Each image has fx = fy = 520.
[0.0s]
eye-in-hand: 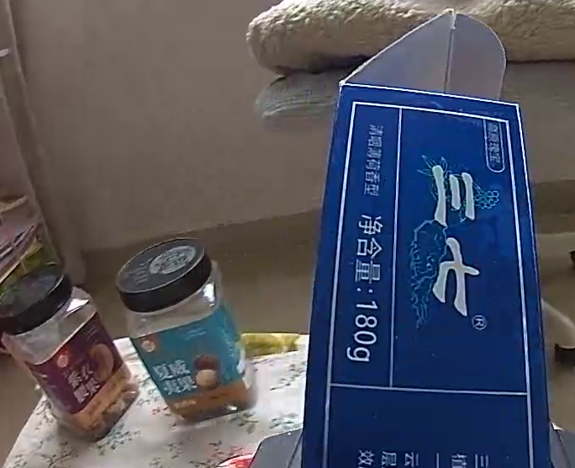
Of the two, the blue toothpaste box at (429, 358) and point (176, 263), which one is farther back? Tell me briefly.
It would be point (176, 263).
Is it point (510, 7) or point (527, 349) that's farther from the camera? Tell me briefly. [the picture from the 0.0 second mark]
point (510, 7)
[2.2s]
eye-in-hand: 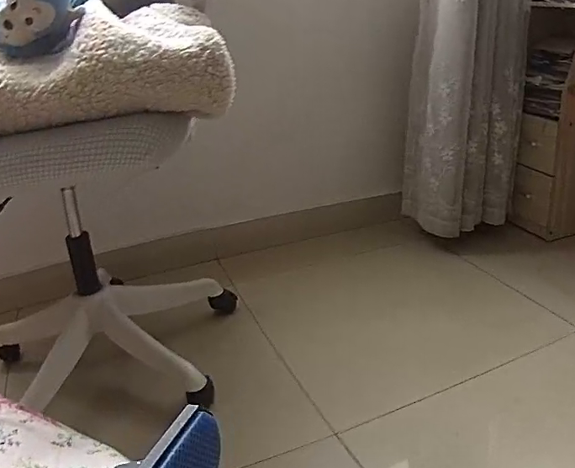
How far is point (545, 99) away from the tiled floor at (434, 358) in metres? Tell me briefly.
Best guess: 0.845 m.
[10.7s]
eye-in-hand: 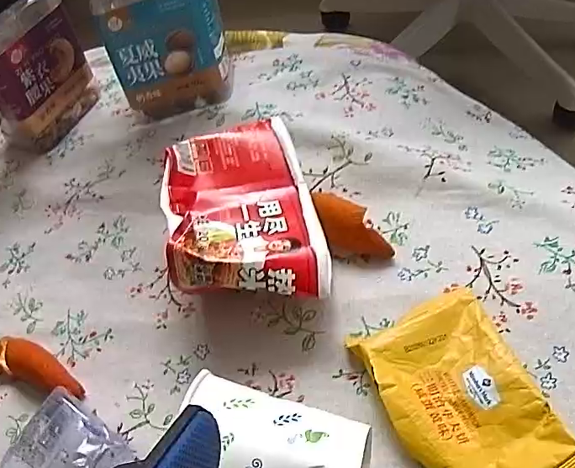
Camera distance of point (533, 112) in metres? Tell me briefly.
0.763 m from the camera.
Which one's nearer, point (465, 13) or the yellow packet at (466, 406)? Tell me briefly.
The yellow packet at (466, 406) is nearer the lens.
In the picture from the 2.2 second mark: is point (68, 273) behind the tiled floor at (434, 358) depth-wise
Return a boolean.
True
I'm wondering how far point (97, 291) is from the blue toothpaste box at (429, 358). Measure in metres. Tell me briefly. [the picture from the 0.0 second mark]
My estimate is 1.515 m.
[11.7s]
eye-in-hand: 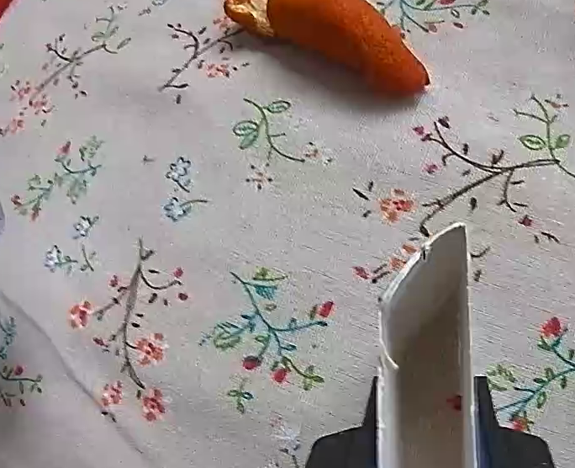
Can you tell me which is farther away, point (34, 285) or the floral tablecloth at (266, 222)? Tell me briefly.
It would be point (34, 285).
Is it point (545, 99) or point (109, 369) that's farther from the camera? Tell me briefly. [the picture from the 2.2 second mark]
Point (545, 99) lies farther out.
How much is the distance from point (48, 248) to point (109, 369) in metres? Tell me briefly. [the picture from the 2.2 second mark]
Best guess: 0.472 m.
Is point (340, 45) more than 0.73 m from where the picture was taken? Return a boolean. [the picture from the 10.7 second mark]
False
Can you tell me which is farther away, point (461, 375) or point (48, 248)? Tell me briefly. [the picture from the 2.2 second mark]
Point (48, 248) is the more distant one.
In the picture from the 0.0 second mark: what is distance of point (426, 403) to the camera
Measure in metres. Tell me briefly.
Depth: 0.082 m.
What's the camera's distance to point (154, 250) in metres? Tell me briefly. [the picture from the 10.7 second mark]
That's 0.355 m.
